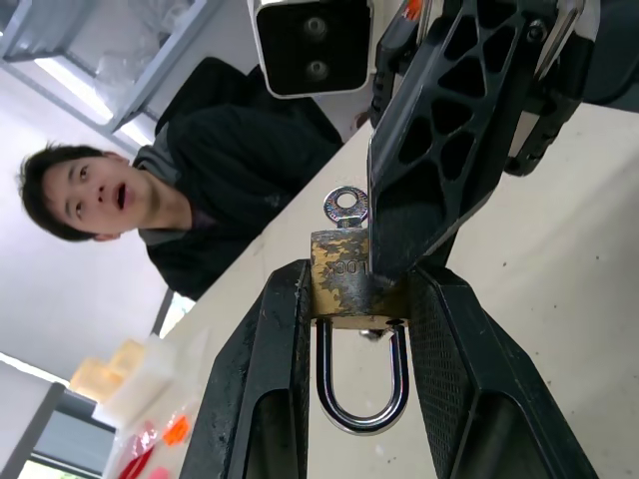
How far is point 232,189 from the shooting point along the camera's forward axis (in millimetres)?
858

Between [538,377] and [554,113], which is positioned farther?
[554,113]

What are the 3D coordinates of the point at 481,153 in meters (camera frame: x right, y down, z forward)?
(0.035, -0.019, 0.086)

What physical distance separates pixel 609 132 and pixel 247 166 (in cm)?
69.1

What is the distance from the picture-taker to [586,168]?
264 millimetres

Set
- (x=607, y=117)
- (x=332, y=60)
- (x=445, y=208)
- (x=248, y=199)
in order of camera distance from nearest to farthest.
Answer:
1. (x=445, y=208)
2. (x=332, y=60)
3. (x=607, y=117)
4. (x=248, y=199)

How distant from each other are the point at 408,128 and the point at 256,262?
0.586m

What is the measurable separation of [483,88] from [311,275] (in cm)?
5.7

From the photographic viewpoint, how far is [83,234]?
824mm

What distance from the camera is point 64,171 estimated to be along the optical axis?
0.780 metres

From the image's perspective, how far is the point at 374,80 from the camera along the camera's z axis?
0.436 feet

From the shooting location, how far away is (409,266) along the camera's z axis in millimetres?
90

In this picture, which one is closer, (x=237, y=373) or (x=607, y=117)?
(x=237, y=373)

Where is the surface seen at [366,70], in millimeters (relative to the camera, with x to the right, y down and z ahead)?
(18, -67, 153)

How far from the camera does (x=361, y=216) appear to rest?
0.099 meters

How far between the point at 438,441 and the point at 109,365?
58.9cm

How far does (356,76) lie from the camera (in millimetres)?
154

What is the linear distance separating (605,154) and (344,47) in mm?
215

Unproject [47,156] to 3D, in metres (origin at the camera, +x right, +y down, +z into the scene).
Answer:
(-0.555, -0.174, 0.795)

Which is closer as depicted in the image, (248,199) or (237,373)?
(237,373)

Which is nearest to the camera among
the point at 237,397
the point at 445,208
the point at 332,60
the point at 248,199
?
the point at 237,397

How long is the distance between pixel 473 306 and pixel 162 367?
1.900ft

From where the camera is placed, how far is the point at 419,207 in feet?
0.287
